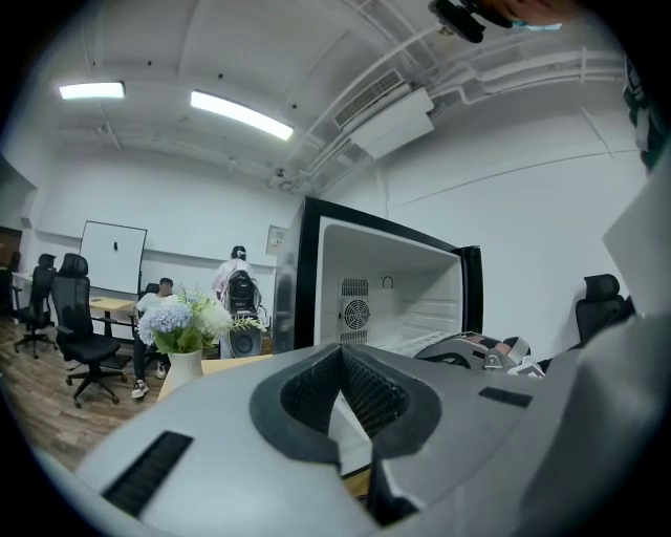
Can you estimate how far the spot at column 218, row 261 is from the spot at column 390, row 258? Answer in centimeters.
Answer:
276.2
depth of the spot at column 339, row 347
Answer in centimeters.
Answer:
10.0
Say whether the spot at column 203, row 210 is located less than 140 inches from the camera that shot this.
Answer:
yes
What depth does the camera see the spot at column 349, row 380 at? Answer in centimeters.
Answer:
9.1
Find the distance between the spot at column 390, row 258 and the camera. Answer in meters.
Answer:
0.336
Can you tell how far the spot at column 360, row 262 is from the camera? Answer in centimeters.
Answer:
36.9
